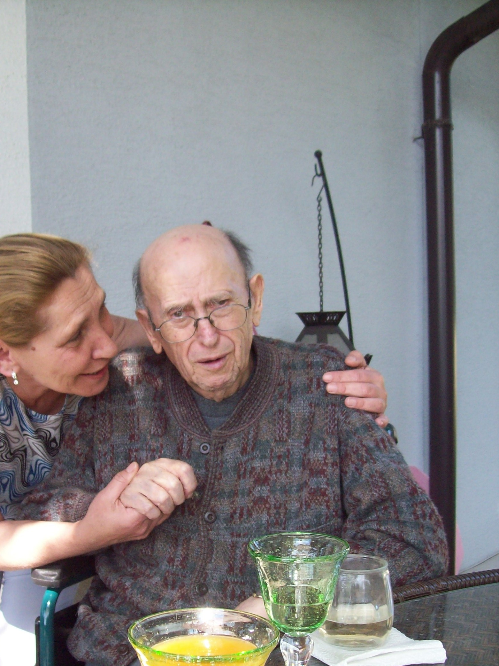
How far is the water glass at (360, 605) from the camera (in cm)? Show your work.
Edge pixels: (356, 554), (356, 646)
Actual size ≈ 10.6 cm
Size in pixels = 646 - 554 = 92 px
Focal length ≈ 860 px
Distance from the camera = focal length * actual size / size in pixels = 860 * 10.6 / 92 = 99.1 cm
